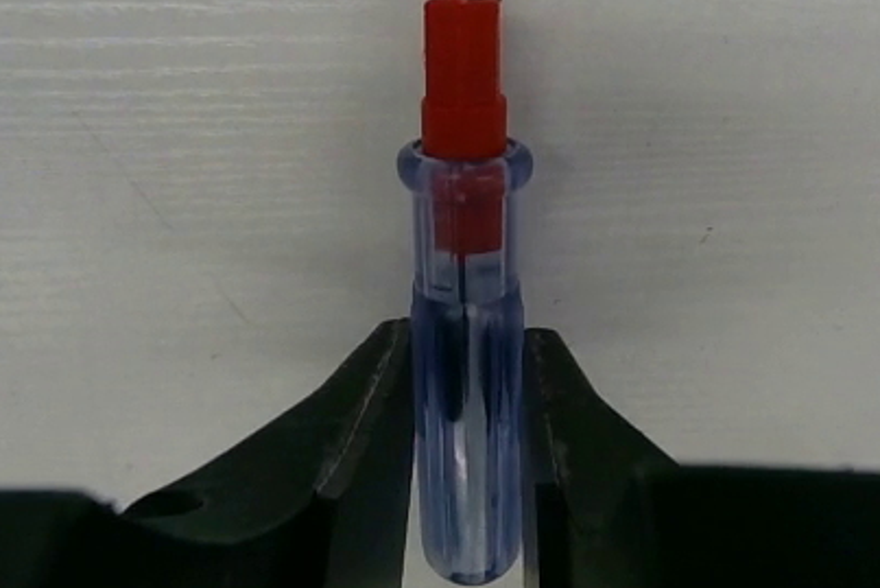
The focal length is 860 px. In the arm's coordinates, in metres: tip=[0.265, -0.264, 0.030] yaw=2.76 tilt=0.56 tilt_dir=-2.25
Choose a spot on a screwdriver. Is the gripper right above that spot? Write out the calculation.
Screwdriver: pixel (464, 206)
Where the gripper would land: (464, 346)
Error right in the image ≈ -0.002 m
Error up in the image ≈ 0.029 m
Image right, in the arm's axes = (cos(yaw), sin(yaw)) = (cos(2.76), sin(2.76)) = (-0.928, 0.372)
Image up, in the arm's axes = (-sin(yaw), cos(yaw)) = (-0.372, -0.928)
Move = error right × image right + error up × image up = -0.002 × (-0.928, 0.372) + 0.029 × (-0.372, -0.928) = (-0.009, -0.028) m
New position = tip + move = (0.265, -0.264) + (-0.009, -0.028) = (0.256, -0.292) m
Length of the move = √((-0.009)² + (-0.028)²) = 0.029 m
Lined up (within 0.02 m)? 0.029 ≥ 0.02, so no
